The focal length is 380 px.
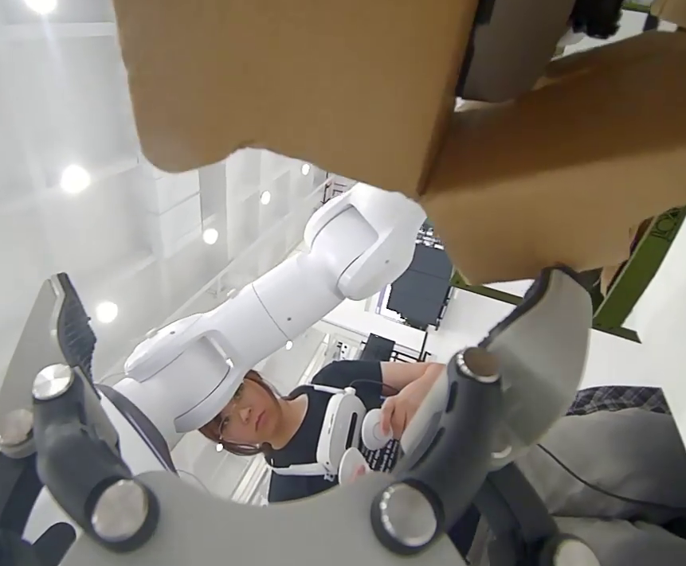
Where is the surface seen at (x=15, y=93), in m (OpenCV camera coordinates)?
(-3.220, -1.860, 3.065)

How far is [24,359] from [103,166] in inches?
194.83

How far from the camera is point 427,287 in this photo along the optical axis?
190.26 inches

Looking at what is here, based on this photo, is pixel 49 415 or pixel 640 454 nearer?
pixel 49 415

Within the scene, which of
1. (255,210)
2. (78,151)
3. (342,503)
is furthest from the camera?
(255,210)

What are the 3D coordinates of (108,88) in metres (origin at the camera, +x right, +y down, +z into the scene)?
(-2.638, -2.183, 3.727)

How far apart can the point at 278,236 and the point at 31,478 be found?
6770 millimetres

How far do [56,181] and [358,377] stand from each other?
172.83 inches

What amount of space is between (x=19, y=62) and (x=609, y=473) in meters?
4.907

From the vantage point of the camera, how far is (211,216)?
537.7 centimetres

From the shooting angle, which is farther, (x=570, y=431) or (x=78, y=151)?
(x=78, y=151)

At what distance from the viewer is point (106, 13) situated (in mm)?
3467

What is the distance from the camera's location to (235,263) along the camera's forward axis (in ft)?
19.772

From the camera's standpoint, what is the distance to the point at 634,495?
23.58 inches

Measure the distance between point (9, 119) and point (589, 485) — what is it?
4.817 m

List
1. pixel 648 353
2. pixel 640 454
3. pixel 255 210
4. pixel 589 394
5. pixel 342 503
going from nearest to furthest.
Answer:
1. pixel 342 503
2. pixel 648 353
3. pixel 640 454
4. pixel 589 394
5. pixel 255 210

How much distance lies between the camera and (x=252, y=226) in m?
6.193

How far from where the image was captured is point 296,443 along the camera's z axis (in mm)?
887

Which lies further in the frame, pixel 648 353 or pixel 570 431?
pixel 570 431

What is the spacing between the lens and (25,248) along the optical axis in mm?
3602

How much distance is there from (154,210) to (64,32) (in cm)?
213.2

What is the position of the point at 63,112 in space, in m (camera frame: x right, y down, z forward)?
(-2.979, -1.807, 3.456)

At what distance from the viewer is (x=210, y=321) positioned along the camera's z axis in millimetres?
462
